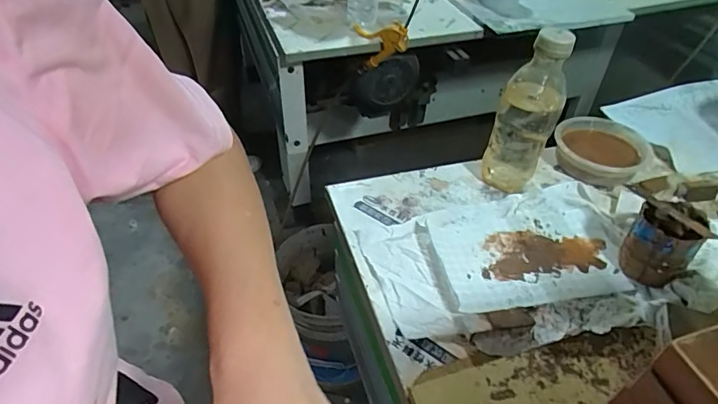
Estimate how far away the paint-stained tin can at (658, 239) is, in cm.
52.9
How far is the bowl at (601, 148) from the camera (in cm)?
69.9
